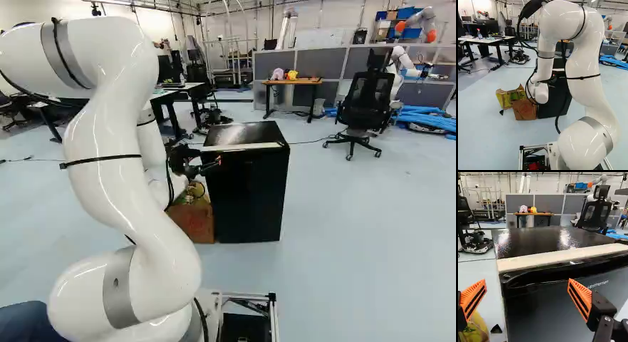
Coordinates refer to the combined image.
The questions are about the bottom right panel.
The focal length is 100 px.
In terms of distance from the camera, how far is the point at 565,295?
239 millimetres

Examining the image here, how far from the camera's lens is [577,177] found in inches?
268.80

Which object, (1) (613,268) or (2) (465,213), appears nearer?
(1) (613,268)

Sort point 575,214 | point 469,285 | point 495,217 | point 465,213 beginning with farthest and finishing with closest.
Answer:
point 495,217
point 575,214
point 465,213
point 469,285

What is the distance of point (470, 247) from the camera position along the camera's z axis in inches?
72.64

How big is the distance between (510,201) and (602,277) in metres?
3.165

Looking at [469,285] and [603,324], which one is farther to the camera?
[469,285]

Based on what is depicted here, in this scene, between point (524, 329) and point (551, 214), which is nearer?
point (524, 329)

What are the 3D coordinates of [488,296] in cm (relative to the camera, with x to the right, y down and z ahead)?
(-57.4, 42.0, 102.6)

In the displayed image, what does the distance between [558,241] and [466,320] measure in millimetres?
306

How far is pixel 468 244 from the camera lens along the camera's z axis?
1917 mm

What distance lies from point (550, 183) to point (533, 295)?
26.299 ft

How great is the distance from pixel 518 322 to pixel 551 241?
0.244 meters

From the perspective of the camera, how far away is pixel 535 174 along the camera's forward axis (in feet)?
20.893

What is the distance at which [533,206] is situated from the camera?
9.634ft

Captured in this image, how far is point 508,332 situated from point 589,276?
21.7cm

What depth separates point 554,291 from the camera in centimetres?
21.5

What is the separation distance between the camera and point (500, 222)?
515.6cm

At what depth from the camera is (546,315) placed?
24.2 cm

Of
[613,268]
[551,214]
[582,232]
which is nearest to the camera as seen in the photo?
[613,268]

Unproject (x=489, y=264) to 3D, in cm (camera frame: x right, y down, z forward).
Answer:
(-87.0, 11.5, 159.4)

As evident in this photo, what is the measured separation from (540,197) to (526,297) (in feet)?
10.365

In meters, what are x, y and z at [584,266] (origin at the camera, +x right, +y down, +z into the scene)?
(0.088, 0.022, 0.242)
